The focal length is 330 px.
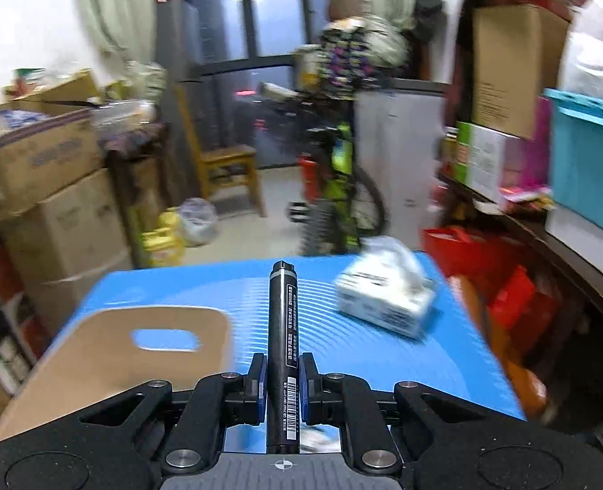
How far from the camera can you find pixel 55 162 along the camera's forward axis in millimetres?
792

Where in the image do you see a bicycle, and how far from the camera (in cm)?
(329,186), 105.0 cm

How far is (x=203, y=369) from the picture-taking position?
0.343 metres

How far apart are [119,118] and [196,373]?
3.963ft

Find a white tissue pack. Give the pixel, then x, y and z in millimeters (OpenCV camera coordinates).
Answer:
(387, 297), at (114, 68, 427)

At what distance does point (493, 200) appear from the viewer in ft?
2.864

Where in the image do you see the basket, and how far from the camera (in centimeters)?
(107, 364), 33.7 centimeters

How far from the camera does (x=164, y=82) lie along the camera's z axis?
159.7 centimetres

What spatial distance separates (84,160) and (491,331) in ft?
4.230

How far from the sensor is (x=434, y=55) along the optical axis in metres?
1.665

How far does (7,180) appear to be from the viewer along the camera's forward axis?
0.601 metres

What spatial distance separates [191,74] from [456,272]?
2347mm

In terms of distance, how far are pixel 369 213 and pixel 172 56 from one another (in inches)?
62.31

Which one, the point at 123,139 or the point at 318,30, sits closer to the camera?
the point at 123,139

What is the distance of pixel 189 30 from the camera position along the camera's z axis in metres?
2.236

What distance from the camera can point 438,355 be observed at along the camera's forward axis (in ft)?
1.273

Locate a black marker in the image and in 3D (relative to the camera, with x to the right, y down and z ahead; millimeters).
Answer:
(283, 329), at (-7, 34, 133)

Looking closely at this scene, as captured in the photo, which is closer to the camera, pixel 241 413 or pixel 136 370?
pixel 241 413

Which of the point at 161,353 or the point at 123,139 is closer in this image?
the point at 161,353

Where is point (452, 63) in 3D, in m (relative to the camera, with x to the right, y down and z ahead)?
(0.557, -0.686, 1.014)

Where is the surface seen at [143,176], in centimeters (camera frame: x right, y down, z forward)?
(-75.9, -35.0, 147.5)
